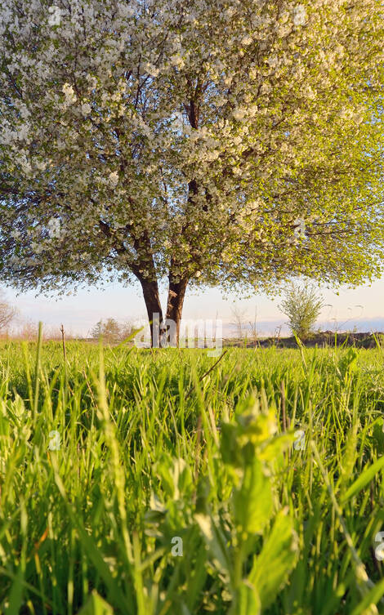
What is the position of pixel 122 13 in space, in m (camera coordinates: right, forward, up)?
(-1.69, 14.40, 7.01)

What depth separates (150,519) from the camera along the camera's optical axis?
106 centimetres

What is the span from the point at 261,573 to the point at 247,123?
1611cm

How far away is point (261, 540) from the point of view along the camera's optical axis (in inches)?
45.3

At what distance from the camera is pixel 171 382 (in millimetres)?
3900

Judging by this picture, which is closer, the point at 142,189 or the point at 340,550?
the point at 340,550

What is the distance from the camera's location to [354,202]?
18882 mm

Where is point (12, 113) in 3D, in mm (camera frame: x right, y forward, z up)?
(-4847, 15661, 5157)

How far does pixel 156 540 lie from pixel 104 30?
15.6 metres

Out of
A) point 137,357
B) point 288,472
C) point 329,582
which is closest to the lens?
point 329,582

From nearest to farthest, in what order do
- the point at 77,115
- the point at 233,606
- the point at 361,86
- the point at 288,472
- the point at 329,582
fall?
1. the point at 233,606
2. the point at 329,582
3. the point at 288,472
4. the point at 77,115
5. the point at 361,86

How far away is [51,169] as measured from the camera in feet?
52.0

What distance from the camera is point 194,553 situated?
1.05 meters

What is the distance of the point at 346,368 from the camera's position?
4.02 metres

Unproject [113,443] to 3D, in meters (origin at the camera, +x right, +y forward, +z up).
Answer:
(-0.15, 1.03, -0.26)

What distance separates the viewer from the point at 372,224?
64.0ft

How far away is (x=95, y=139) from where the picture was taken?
52.7 ft

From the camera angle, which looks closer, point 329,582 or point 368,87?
point 329,582

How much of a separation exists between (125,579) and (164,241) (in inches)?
619

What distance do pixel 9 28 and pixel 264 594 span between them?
16557 millimetres

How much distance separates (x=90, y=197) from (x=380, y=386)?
13.8 meters

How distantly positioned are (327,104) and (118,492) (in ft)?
56.7

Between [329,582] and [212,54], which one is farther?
[212,54]
